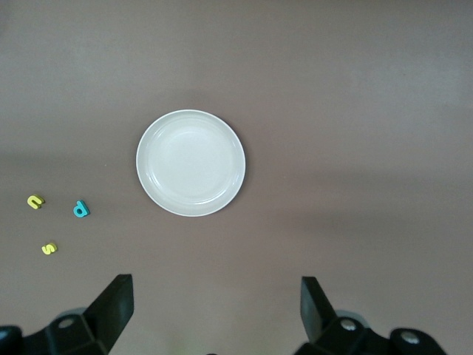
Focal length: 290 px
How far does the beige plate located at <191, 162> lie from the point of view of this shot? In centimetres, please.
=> 54.3 centimeters
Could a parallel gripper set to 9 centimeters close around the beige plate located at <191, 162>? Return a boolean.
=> false
